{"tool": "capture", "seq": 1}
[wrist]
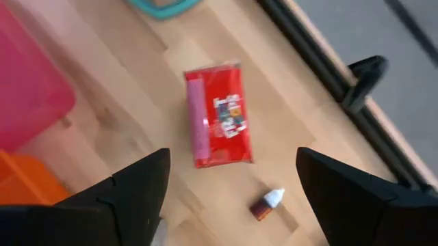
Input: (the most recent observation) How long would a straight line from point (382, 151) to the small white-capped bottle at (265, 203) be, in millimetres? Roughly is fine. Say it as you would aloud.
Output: One hundred sixty-six millimetres
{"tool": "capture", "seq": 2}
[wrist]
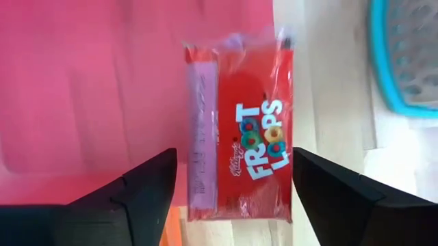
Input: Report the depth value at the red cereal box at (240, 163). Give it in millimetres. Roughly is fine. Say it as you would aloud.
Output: Eighty-three millimetres
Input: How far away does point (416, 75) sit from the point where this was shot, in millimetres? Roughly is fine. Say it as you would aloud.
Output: One hundred seventy-two millimetres
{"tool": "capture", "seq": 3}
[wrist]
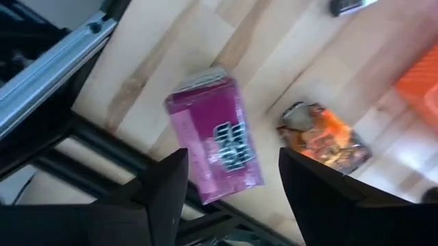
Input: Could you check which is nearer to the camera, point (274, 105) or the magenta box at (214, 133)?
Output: The magenta box at (214, 133)
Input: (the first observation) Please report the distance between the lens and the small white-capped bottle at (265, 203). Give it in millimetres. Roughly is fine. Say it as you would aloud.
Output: Two hundred sixty-six millimetres
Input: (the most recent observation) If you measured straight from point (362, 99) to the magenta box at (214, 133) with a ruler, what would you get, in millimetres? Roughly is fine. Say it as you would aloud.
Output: Two hundred twelve millimetres
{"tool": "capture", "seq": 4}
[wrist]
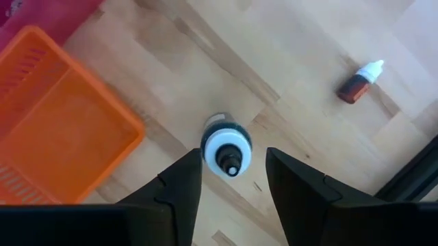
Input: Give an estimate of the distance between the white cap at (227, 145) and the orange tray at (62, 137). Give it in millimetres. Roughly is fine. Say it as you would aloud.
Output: One hundred eighty-six millimetres
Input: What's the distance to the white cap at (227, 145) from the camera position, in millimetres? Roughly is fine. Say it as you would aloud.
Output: One hundred twenty-three millimetres
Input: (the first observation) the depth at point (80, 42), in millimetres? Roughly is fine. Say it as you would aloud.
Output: Two hundred sixty-five millimetres
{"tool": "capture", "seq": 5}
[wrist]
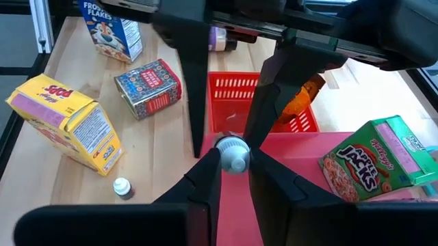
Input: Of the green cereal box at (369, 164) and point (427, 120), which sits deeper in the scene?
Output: Point (427, 120)
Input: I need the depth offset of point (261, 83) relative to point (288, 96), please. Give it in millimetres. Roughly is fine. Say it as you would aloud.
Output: Twenty-six millimetres
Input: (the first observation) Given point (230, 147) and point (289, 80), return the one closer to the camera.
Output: Point (230, 147)
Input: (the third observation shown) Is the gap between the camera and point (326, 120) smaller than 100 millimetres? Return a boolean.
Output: False
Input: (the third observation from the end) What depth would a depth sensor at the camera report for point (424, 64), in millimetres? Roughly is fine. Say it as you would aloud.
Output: Two hundred twenty-four millimetres
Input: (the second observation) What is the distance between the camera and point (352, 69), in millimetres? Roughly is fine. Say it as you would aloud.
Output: Two hundred three millimetres
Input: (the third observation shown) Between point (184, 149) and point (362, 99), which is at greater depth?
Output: Point (362, 99)
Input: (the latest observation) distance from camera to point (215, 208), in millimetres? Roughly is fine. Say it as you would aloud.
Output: Seventy-seven millimetres
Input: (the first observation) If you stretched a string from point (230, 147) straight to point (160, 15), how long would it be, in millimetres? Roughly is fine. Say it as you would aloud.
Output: One hundred ninety-eight millimetres
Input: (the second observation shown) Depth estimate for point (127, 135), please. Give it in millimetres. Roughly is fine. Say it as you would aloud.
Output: Two hundred eight millimetres
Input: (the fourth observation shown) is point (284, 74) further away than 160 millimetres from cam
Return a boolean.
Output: True
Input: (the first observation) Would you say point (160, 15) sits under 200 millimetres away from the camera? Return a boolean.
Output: False
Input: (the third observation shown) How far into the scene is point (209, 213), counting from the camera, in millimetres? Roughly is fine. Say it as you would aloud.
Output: Two hundred seventy-six millimetres
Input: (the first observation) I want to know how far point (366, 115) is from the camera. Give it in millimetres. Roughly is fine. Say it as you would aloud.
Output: Two hundred seventy-five millimetres
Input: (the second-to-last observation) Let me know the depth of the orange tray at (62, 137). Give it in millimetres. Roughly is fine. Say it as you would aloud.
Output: Two hundred nineteen millimetres
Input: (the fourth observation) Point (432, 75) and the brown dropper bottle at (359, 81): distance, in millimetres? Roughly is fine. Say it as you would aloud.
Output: Eighty-two millimetres
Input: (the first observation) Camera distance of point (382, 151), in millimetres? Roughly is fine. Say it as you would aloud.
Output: Two hundred eighty-three millimetres
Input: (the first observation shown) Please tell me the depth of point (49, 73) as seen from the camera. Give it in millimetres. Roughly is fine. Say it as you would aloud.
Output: Two hundred sixty millimetres
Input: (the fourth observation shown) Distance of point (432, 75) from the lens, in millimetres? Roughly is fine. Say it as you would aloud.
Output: Two hundred nineteen millimetres
